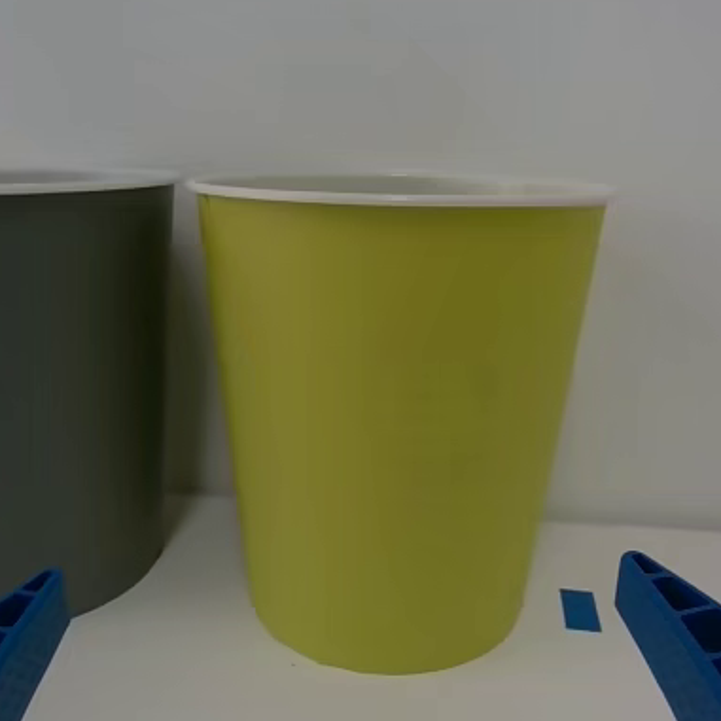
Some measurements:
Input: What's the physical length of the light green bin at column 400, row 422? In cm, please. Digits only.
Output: 27.8
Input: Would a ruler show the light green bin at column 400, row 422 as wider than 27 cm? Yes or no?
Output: No
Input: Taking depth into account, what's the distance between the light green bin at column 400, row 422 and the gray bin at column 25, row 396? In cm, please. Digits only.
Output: 17.6
